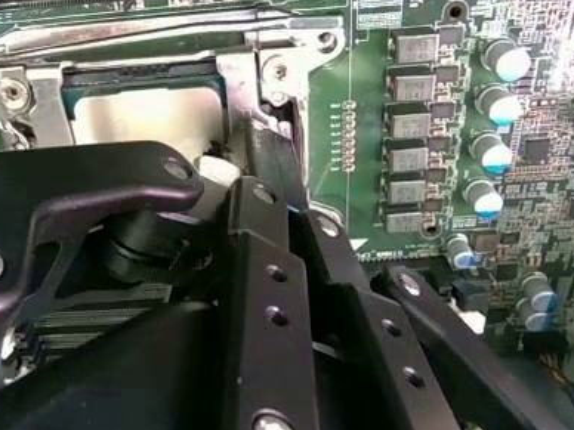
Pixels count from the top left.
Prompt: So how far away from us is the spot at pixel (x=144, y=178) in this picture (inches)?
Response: Roughly 4.0 inches.

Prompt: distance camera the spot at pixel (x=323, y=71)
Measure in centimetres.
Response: It's about 15.4 centimetres away.

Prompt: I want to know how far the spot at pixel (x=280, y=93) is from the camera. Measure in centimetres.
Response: The spot at pixel (x=280, y=93) sits about 15.3 centimetres away.

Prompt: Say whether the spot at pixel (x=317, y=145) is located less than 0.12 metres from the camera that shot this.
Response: no

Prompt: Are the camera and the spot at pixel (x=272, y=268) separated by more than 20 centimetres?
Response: no

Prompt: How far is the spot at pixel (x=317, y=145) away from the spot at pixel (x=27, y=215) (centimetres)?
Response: Approximately 9.9 centimetres.

